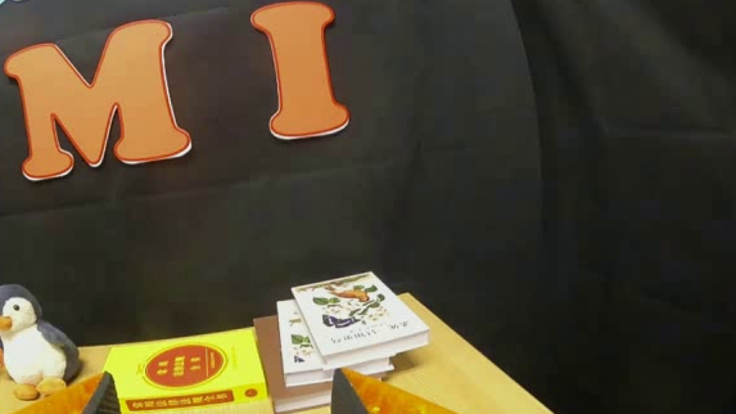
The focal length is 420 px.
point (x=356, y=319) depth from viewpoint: 59 cm
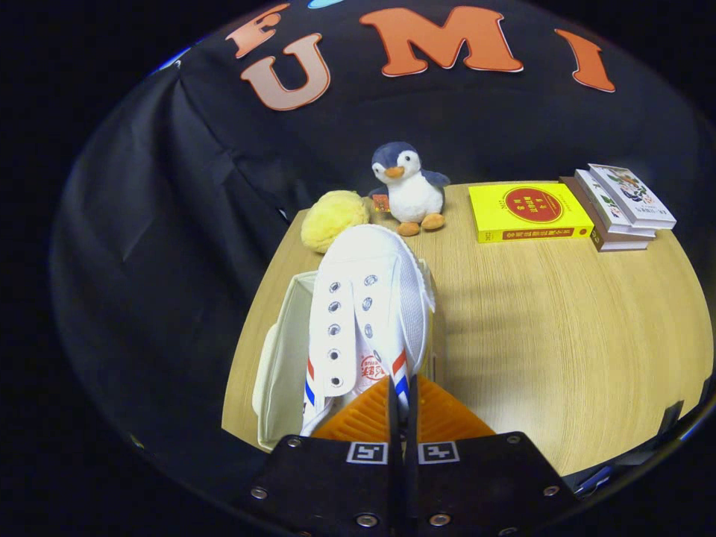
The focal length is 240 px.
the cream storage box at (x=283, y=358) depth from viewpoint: 29 cm
